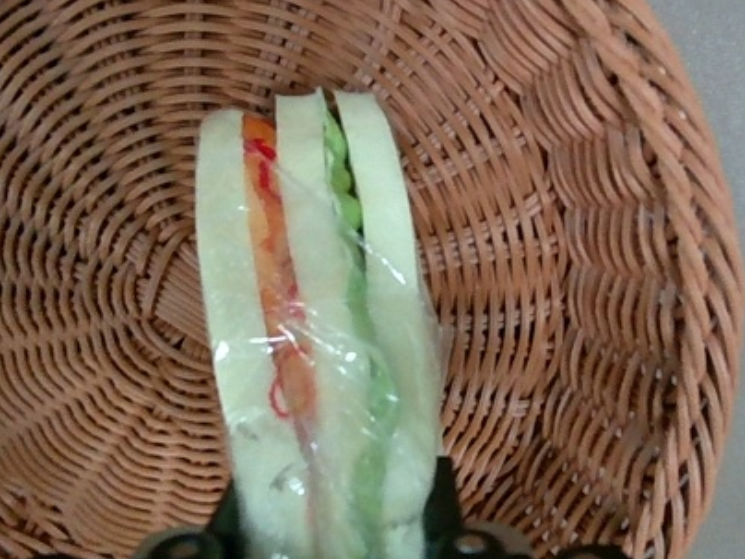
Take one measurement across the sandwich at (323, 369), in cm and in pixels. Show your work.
True span ≈ 4.8 cm
Opposite edges: (216, 381), (440, 357)
Span in the image = √((440 − 216)² + (381 − 357)²) = 225 px
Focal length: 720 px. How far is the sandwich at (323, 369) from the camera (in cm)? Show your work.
Depth = focal length × true span ÷ span in the image = 720 × 4.8 ÷ 225 = 15.4 cm
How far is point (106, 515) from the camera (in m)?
0.240
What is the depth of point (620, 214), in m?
0.183
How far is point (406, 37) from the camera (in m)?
0.198
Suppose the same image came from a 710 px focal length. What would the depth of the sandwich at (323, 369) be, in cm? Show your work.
Depth = focal length × true span ÷ span in the image = 710 × 4.8 ÷ 225 = 15.1 cm
